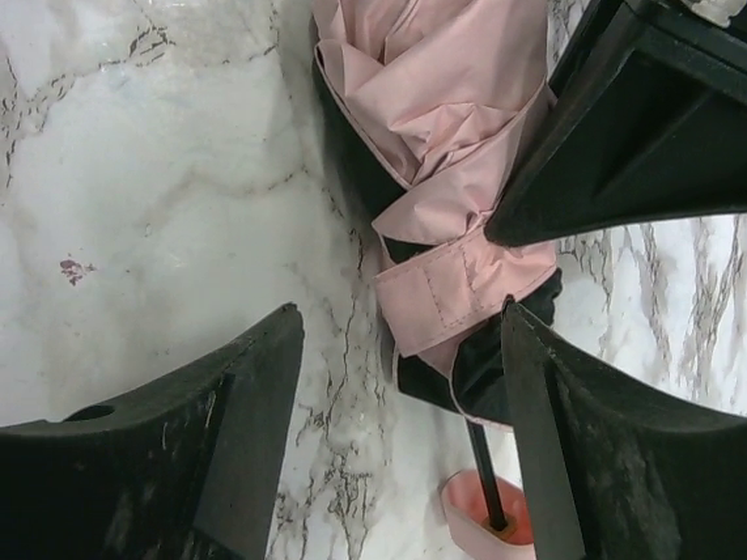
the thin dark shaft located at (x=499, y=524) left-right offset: Right 37mm.
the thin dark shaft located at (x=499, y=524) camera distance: 210mm.
